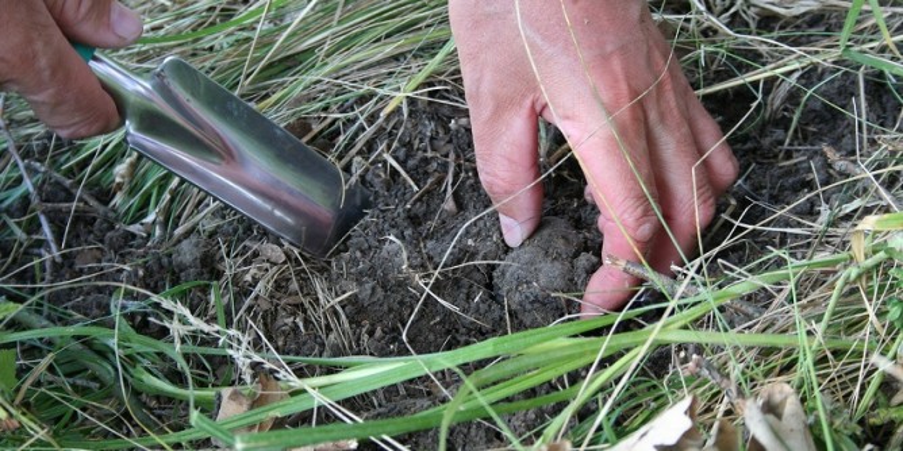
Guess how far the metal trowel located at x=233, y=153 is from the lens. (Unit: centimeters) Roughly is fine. roughly 74 cm
